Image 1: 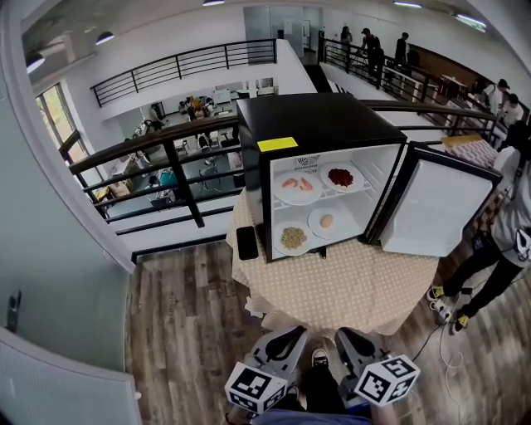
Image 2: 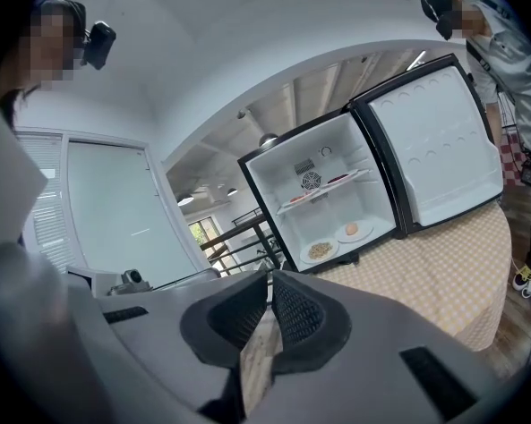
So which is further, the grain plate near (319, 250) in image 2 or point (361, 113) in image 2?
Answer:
The grain plate near (319, 250) in image 2.
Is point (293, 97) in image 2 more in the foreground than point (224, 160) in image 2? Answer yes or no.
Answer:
Yes.
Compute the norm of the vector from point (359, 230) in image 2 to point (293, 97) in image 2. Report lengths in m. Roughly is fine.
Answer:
4.1 metres.
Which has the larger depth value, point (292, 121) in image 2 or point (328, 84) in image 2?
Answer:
Point (292, 121) in image 2.
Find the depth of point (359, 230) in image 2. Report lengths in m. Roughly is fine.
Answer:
0.4 metres.
